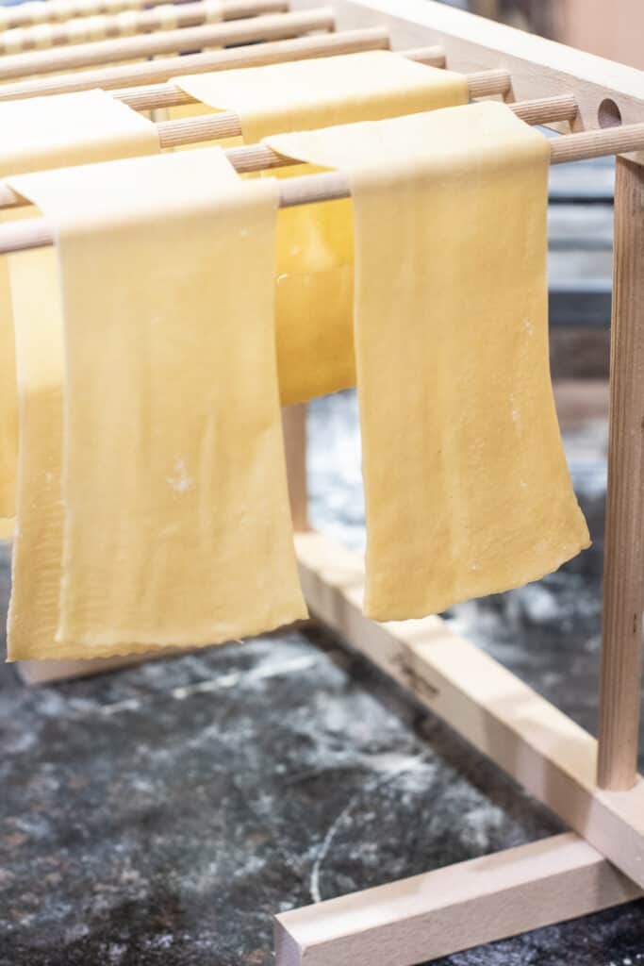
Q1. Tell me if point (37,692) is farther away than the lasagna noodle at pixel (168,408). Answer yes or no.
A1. yes

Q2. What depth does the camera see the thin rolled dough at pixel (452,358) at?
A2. 116.9cm

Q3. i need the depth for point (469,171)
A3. 112.8cm

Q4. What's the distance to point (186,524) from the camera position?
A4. 114.0cm

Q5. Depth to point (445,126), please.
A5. 115.3cm

